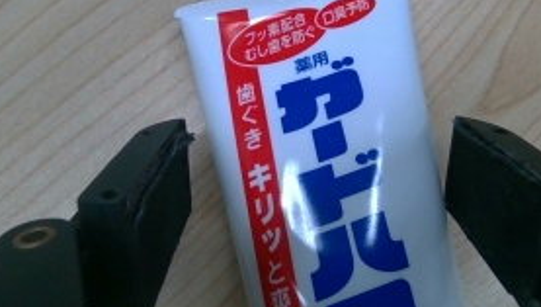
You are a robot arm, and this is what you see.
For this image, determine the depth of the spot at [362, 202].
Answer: 3.6 inches
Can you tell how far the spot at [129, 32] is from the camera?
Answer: 4.5 inches
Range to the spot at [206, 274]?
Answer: 4.4 inches
